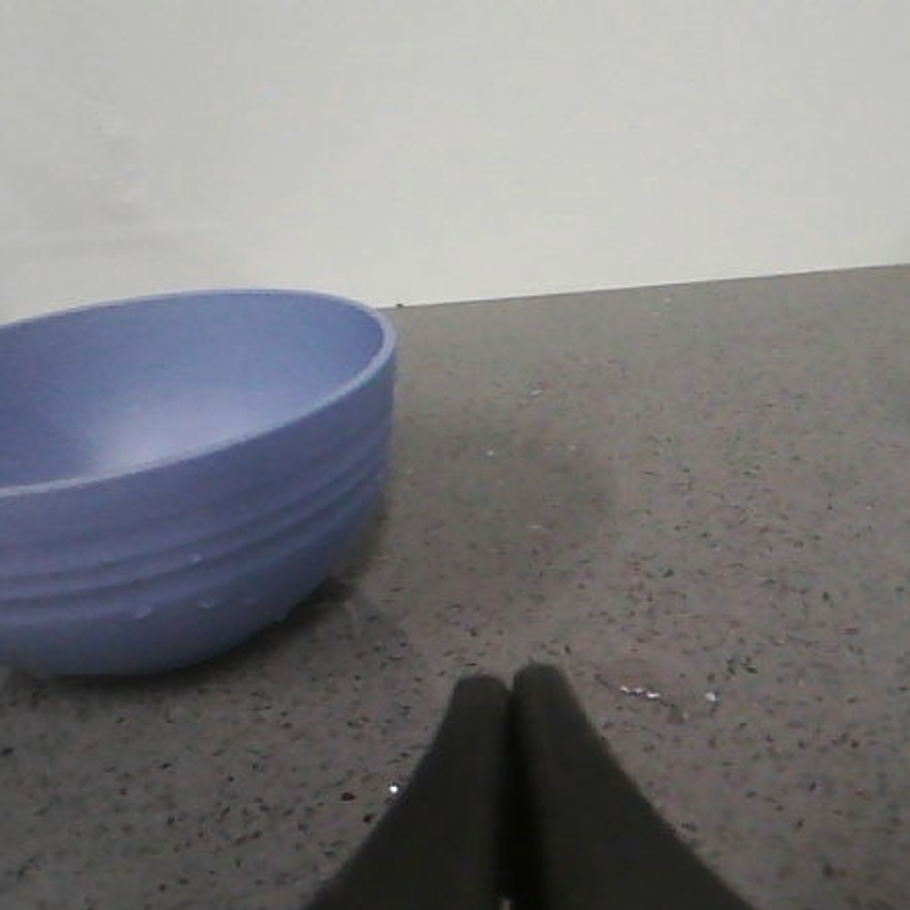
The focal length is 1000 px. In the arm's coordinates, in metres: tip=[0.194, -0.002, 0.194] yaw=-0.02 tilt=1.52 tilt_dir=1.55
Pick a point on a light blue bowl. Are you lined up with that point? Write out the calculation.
Light blue bowl: at (122, 483)
Spot straight below the gripper: below the picture
Gap right in the picture ~ -0.077 m
Gap up in the picture ~ 0.087 m
Picture right, in the arm's axes = (cos(yaw), sin(yaw)) = (cos(-0.02), sin(-0.02)) = (1.000, -0.020)
Picture up, in the arm's axes = (-sin(yaw), cos(yaw)) = (0.020, 1.000)
Move = gap right * picture right + gap up * picture up = -0.077 * (1.000, -0.020) + 0.087 * (0.020, 1.000) = (-0.075, 0.089) m
Goal = tip + move = (0.194, -0.002) + (-0.075, 0.089) = (0.119, 0.087) m
Length of the move = sqrt((-0.075)**2 + 0.089**2) = 0.116 m
Lined up (within 0.02 m)? 0.116 >= 0.02, so no
